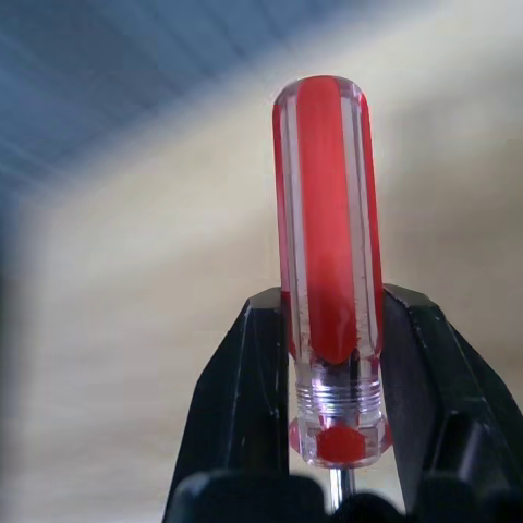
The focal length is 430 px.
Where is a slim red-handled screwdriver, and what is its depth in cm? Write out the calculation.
Pixel: (326, 262)
Opposite edges: (319, 76), (342, 468)
Size in pixels = sqrt((342 - 319)^2 + (468 - 76)^2) = 393 px
Real size: about 8.5 cm
Distance from the camera = focal length * real size / size in pixels = 430 * 8.5 / 393 = 9.3 cm
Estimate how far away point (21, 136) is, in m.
0.295
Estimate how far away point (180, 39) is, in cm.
24.0
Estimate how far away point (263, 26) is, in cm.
23.7
